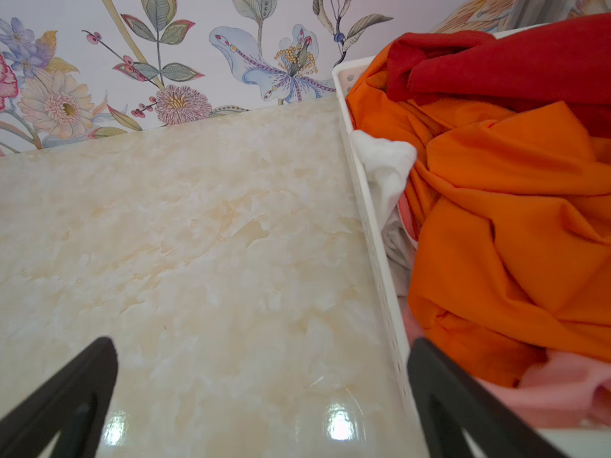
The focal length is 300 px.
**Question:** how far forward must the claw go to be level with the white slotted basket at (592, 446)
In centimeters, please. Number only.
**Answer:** 2.0

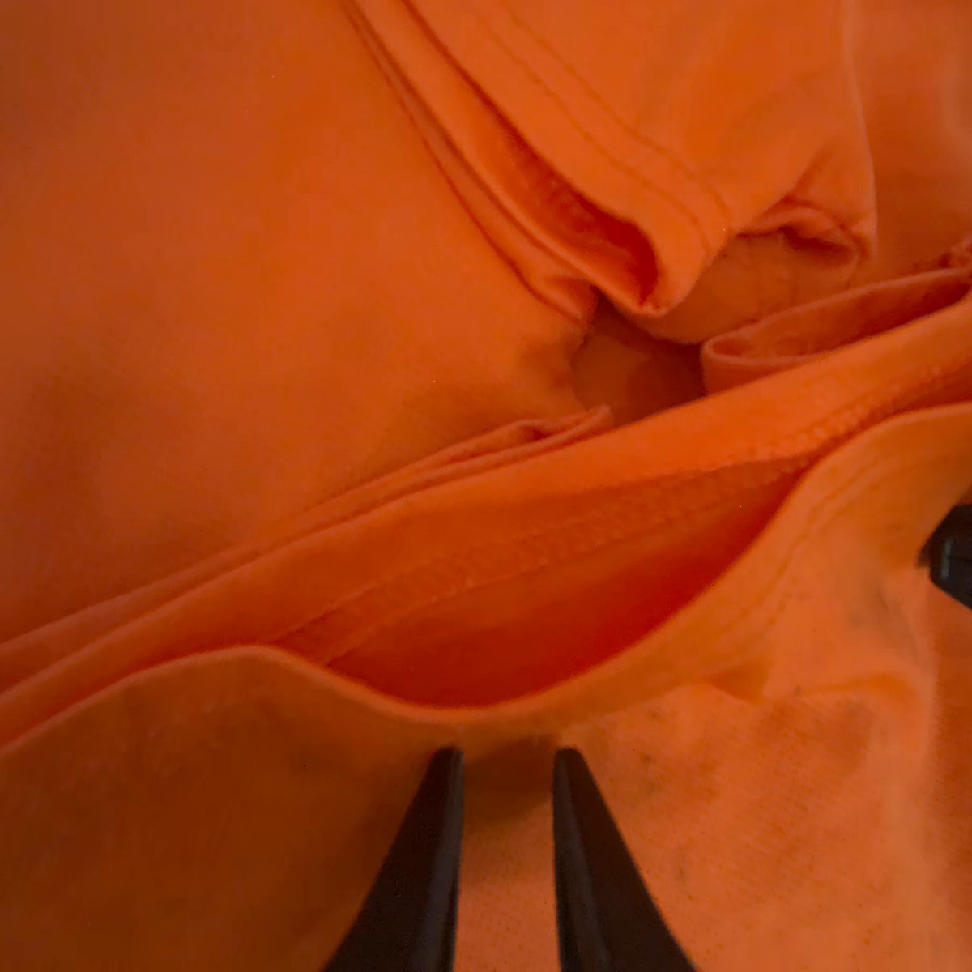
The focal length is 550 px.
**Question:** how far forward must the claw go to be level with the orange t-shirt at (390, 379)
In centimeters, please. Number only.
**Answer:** 2.5

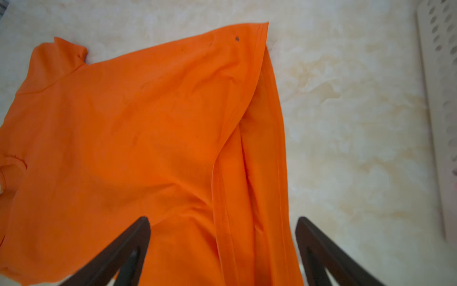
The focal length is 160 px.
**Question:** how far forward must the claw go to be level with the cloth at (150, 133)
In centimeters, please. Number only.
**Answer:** 18.1

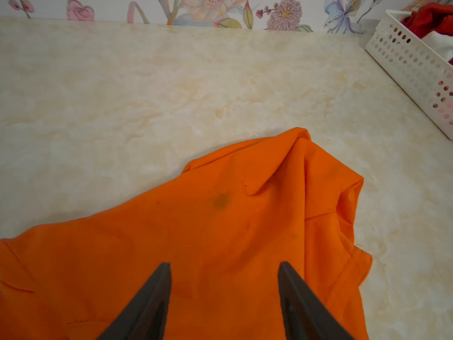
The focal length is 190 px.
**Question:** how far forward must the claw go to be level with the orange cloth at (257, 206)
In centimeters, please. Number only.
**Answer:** 10.5

